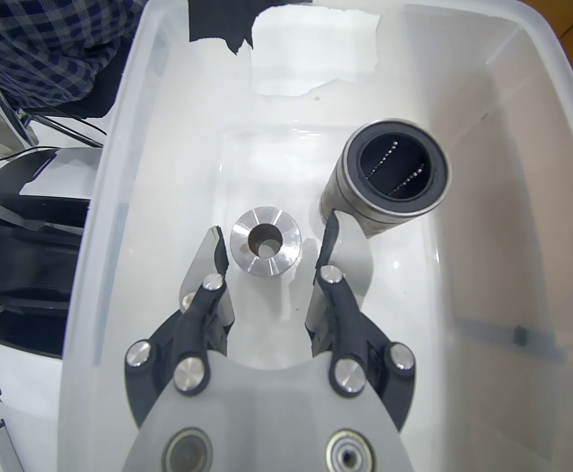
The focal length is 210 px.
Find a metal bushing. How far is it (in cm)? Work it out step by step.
Location: (287, 244)
Endpoints: (230, 242), (301, 242)
Span in the image = 301 − 230 = 71 px
Real span ≈ 3.8 cm
Distance = focal length × real span / span in the image = 210 × 3.8 / 71 = 11.2 cm
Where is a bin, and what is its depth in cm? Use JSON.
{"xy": [492, 231], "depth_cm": 11.2}
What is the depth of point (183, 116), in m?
0.14
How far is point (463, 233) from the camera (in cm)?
13.4
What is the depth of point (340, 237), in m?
0.10
